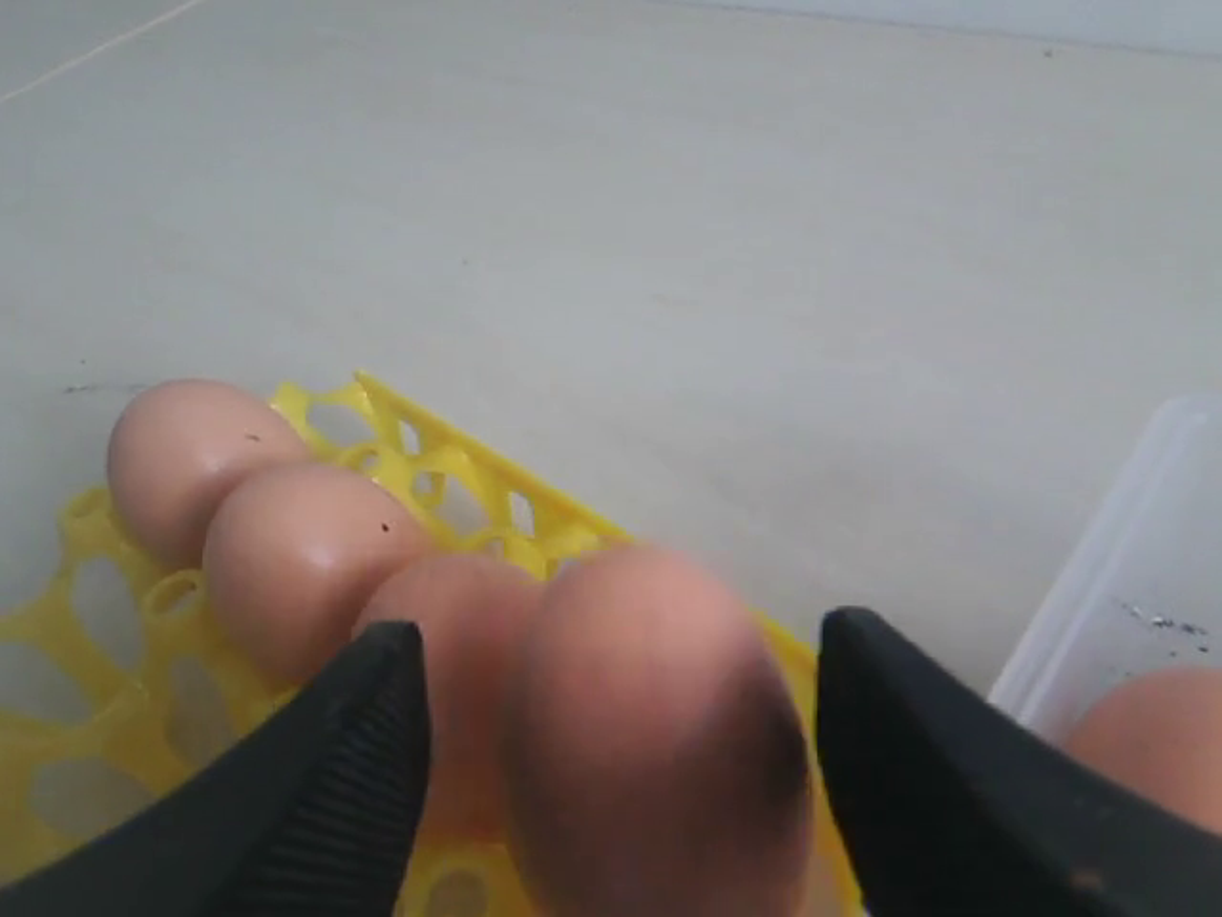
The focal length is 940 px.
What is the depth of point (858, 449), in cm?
25.8
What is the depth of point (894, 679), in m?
0.095
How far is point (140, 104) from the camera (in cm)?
55.4
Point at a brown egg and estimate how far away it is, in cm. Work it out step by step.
Pixel: (659, 768)
Edges: (506, 731), (800, 731)
Size in pixels = 800 - 506 = 294 px
Real size ≈ 3.5 cm
Depth = focal length · real size / size in pixels = 940 · 3.5 / 294 = 11.2 cm
